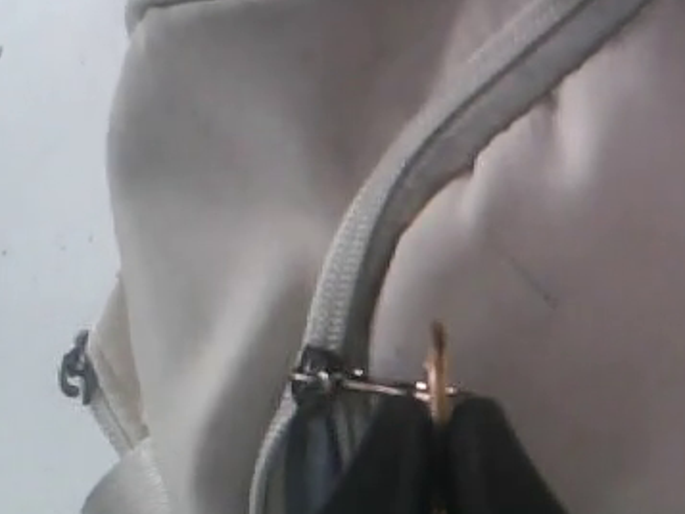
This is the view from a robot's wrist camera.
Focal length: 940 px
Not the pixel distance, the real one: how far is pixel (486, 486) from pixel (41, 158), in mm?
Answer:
About 278 mm, straight-line.
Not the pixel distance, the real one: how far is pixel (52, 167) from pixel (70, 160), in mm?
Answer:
About 7 mm, straight-line.
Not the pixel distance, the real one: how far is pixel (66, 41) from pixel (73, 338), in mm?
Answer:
About 103 mm, straight-line.
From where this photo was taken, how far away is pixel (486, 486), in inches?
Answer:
3.6 in.
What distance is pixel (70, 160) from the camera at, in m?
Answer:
Roughly 0.334 m from the viewpoint.
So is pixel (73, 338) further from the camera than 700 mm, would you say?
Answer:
no
